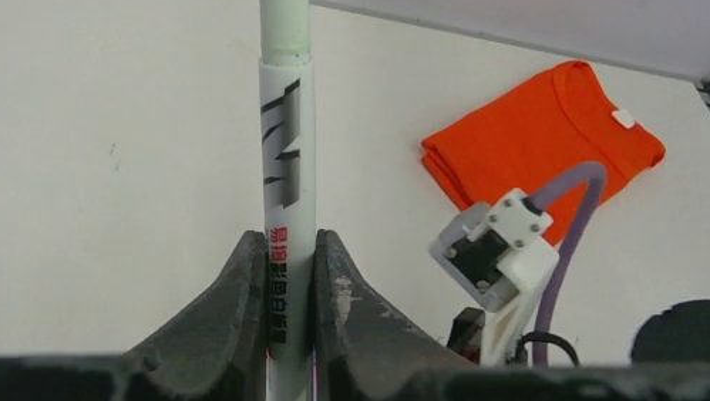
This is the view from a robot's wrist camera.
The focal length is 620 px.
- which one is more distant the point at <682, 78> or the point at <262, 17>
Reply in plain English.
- Probably the point at <682, 78>.
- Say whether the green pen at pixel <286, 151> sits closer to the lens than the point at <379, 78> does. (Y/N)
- Y
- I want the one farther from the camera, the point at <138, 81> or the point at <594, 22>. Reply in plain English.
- It would be the point at <594, 22>.
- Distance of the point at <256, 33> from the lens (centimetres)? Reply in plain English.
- Around 62.9 cm.
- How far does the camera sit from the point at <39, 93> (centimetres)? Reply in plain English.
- It's about 49.1 cm away.
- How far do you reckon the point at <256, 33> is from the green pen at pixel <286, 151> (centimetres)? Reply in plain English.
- Roughly 55.3 cm.
